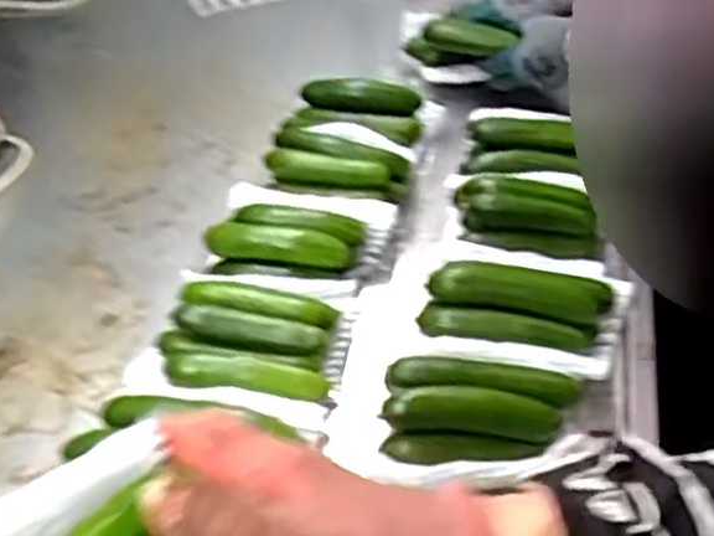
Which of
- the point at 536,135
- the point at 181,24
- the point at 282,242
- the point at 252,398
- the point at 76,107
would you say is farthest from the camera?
the point at 181,24

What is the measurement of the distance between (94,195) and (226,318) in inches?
13.24

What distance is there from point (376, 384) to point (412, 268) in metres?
0.165

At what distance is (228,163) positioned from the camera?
971 millimetres

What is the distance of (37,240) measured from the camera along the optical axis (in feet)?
2.809

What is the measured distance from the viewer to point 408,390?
0.615 metres

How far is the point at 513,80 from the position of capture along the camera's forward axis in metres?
0.980

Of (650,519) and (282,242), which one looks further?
(282,242)

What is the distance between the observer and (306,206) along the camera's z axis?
789 millimetres

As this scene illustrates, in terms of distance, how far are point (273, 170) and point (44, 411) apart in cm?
32.0

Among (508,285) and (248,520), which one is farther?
(508,285)

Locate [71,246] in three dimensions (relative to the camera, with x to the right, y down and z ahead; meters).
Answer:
(-0.276, -0.021, 0.841)

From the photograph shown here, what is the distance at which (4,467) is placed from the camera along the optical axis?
0.646 m

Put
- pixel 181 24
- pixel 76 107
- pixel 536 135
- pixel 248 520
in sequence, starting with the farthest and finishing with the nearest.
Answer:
pixel 181 24 > pixel 76 107 > pixel 536 135 > pixel 248 520

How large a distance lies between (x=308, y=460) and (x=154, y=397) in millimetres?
374

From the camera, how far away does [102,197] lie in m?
0.941

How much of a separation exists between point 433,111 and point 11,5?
61.4 cm

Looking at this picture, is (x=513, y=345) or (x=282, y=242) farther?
(x=282, y=242)

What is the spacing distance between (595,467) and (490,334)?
1.239 ft

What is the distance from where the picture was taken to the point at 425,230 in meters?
0.867

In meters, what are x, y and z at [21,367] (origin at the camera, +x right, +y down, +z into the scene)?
(-0.282, 0.084, 0.731)

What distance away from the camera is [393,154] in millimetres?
857

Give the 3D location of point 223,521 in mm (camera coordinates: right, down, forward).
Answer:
(-44, 83, 287)
